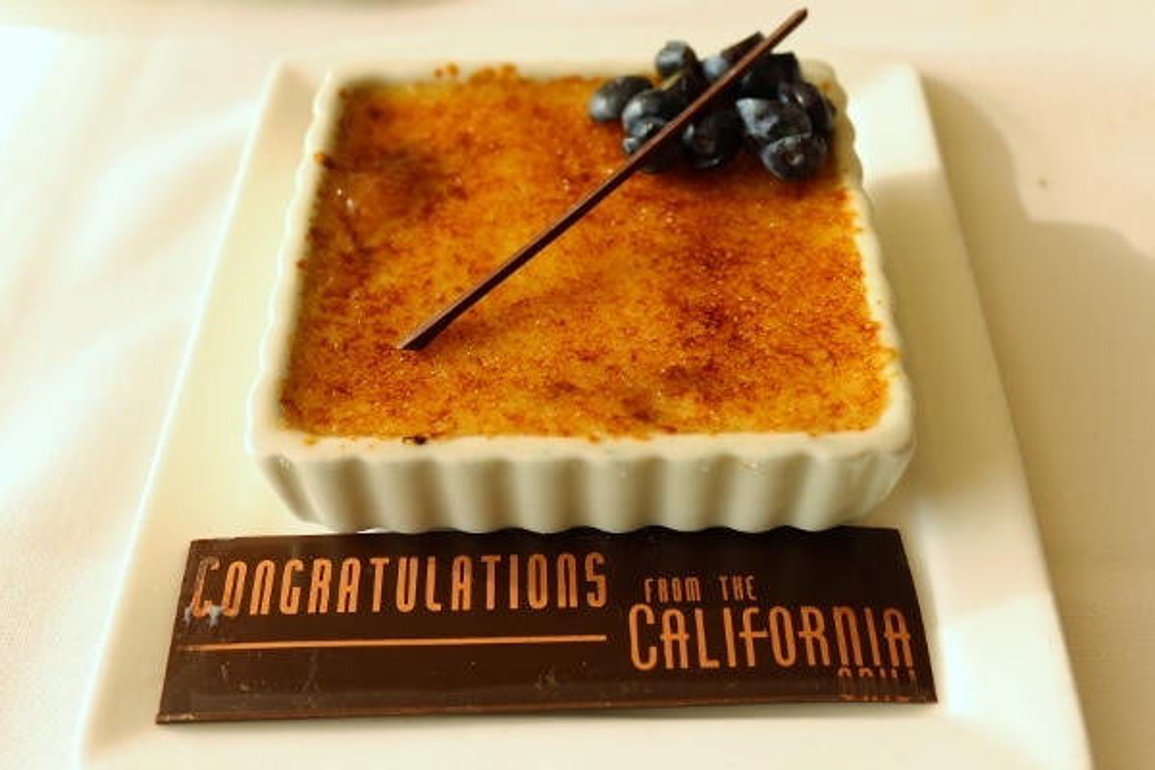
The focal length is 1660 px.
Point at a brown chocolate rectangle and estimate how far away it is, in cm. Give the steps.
Position in the image: (539, 620)
Edges: (176, 632), (921, 615)
Size in pixels = sqrt((921 - 176)^2 + (632 - 615)^2) = 745 px
Actual size: about 13.0 cm
Distance from the camera = focal length * actual size / size in pixels = 1660 * 13.0 / 745 = 29.0 cm
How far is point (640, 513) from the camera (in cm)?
29.8
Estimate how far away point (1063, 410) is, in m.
0.328
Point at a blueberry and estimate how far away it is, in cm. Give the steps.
Position in the image: (794, 156)
Edges: (761, 160), (824, 151)
Size in pixels = sqrt((824 - 761)^2 + (160 - 151)^2) = 64 px
Actual size: about 1.2 cm
Distance from the camera = focal length * actual size / size in pixels = 1660 * 1.2 / 64 = 31.1 cm
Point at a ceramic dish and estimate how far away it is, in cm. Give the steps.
Position in the image: (566, 464)
Edges: (260, 384), (907, 453)
Size in pixels = sqrt((907 - 260)^2 + (453 - 384)^2) = 651 px
Actual size: about 11.3 cm
Distance from the camera = focal length * actual size / size in pixels = 1660 * 11.3 / 651 = 28.8 cm
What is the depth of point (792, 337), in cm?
30.2
